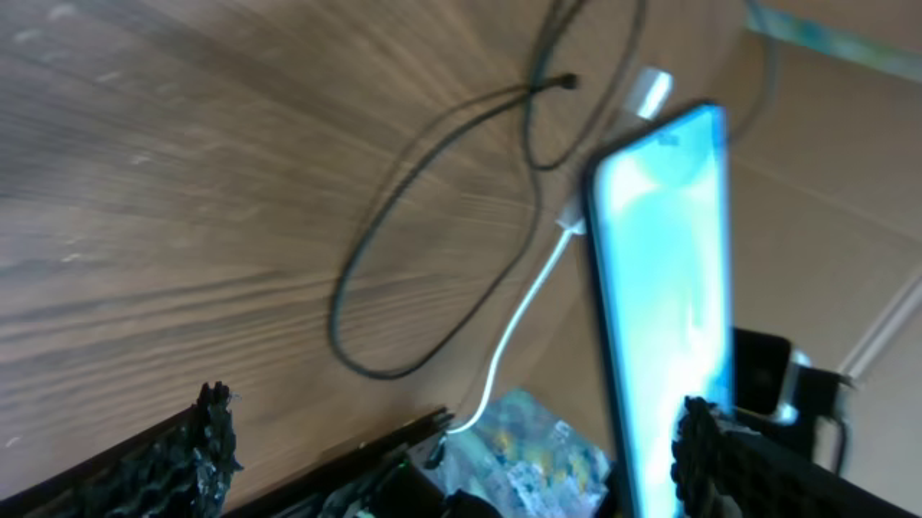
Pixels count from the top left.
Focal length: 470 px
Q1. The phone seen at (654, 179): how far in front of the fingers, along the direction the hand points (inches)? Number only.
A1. 2.2

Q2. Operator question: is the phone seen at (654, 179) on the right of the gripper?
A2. yes

